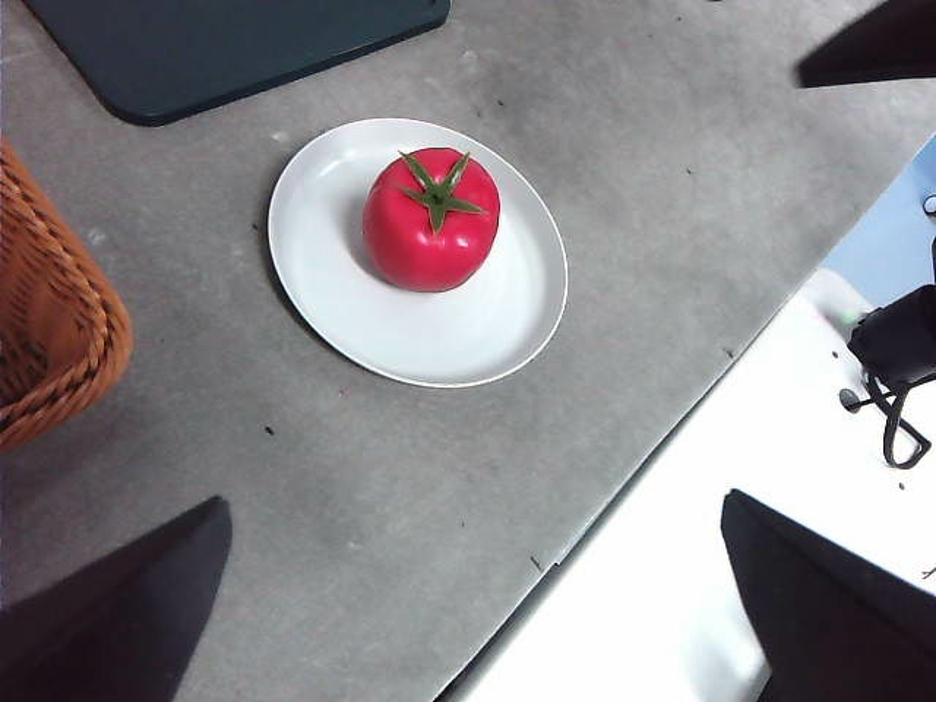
Robot: what's my move to the tomato in my own frame, on all axes in mm? left 26 mm, then up 20 mm, then forward 260 mm
